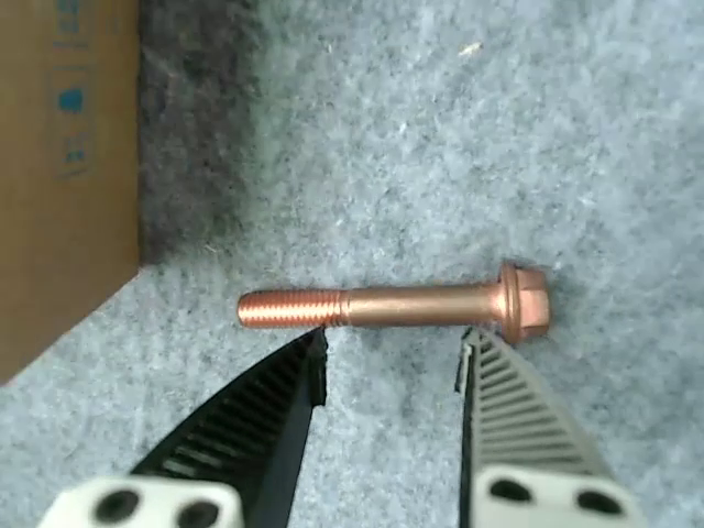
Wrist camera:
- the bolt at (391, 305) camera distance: 121 mm
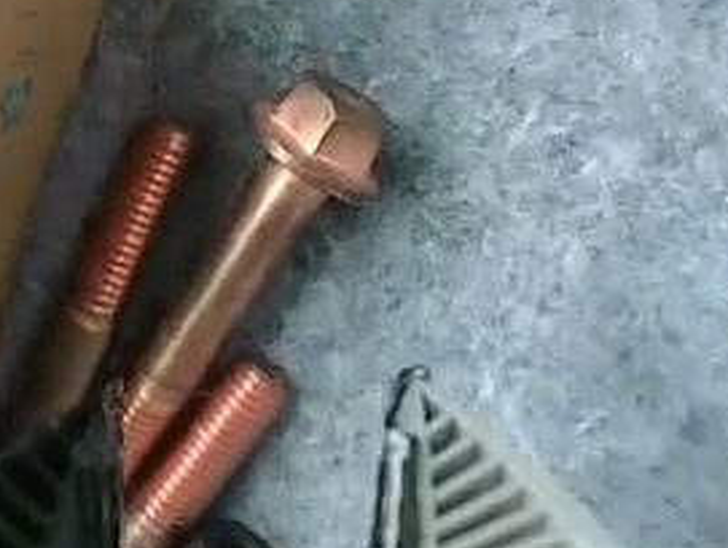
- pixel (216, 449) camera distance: 165 mm
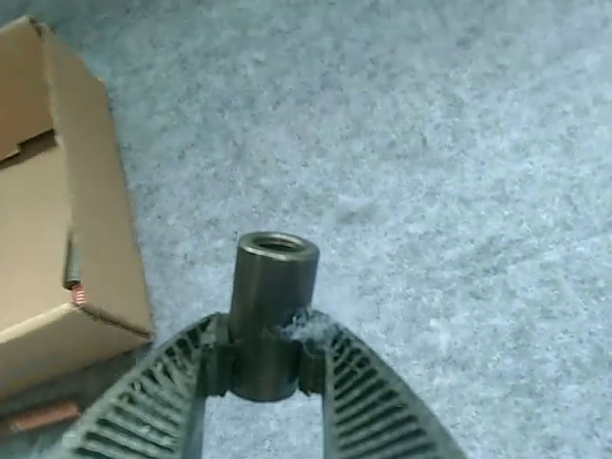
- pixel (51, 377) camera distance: 218 mm
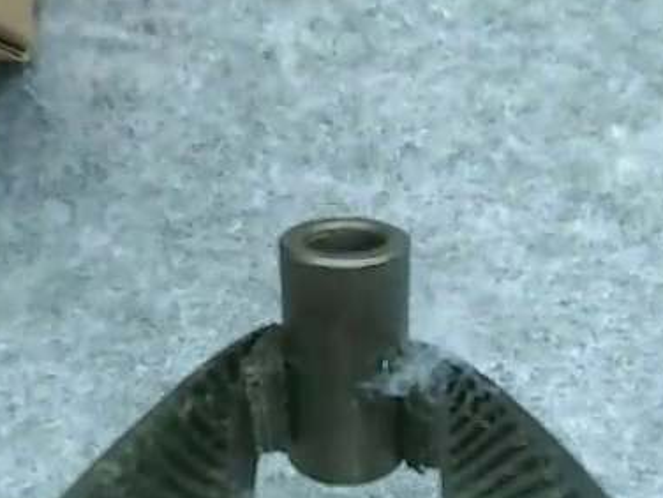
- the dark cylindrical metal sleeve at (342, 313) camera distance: 106 mm
